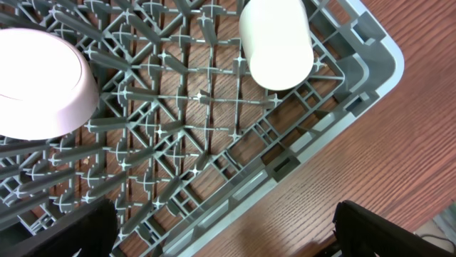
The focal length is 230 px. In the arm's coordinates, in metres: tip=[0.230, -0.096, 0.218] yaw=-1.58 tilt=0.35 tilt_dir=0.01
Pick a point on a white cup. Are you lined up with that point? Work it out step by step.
White cup: pixel (274, 32)
Spot straight below the gripper: (227, 139)
Offset right in the image ~ 0.041 m
Offset up in the image ~ 0.109 m
Image right, in the arm's axes = (cos(yaw), sin(yaw)) = (cos(-1.58), sin(-1.58)) = (-0.009, -1.000)
Image up, in the arm's axes = (-sin(yaw), cos(yaw)) = (1.000, -0.009)
Move = offset right * image right + offset up * image up = 0.041 * (-0.009, -1.000) + 0.109 * (1.000, -0.009) = (0.109, -0.042) m
New position = tip + move = (0.230, -0.096) + (0.109, -0.042) = (0.339, -0.138) m
Length of the move = sqrt(0.109**2 + (-0.042)**2) = 0.117 m
Lined up (within 0.02 m)? 0.117 >= 0.02, so no
